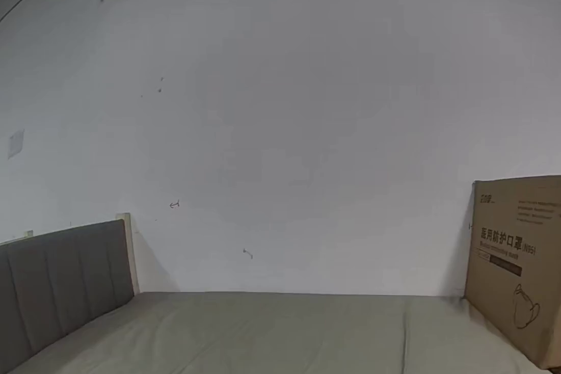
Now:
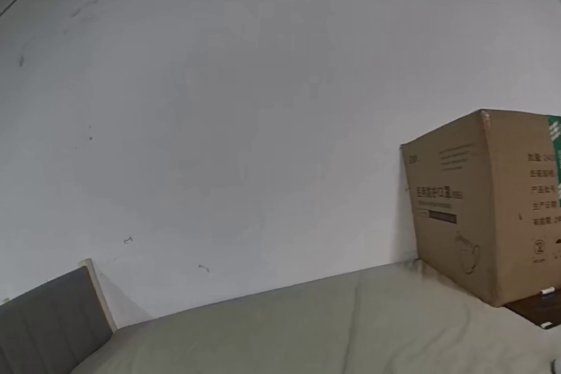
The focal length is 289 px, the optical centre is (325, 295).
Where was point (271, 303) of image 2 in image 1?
[313, 309]
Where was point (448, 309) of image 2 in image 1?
[497, 360]
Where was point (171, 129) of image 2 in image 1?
[248, 103]
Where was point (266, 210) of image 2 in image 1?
[327, 211]
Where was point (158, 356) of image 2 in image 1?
[185, 336]
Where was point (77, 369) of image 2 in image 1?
[89, 324]
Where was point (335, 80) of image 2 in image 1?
[426, 100]
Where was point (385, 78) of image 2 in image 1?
[475, 110]
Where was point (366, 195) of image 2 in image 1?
[430, 223]
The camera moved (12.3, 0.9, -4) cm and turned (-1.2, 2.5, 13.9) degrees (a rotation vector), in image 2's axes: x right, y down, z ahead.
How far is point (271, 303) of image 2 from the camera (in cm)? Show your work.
In image 1: (313, 309)
Lens distortion: small
Corrected for the turn = (313, 309) rotated by (1.2, -2.5, -13.9) degrees = (303, 307)
Disparity in x = 303 − 271 = 32 px
Pixels from centre = 303 − 325 = -22 px
Depth = (focal length × move right − pixels from centre × move ahead) / disparity = (289 × 12.3 − (-22) × (-4)) / 32 = (3554.7 − 88) / 32 = 3466.7 / 32 = 108.3 cm
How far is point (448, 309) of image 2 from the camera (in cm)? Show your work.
In image 1: (497, 360)
Lens distortion: too large to triangulate
Depth by eye ≈ 72.8 cm
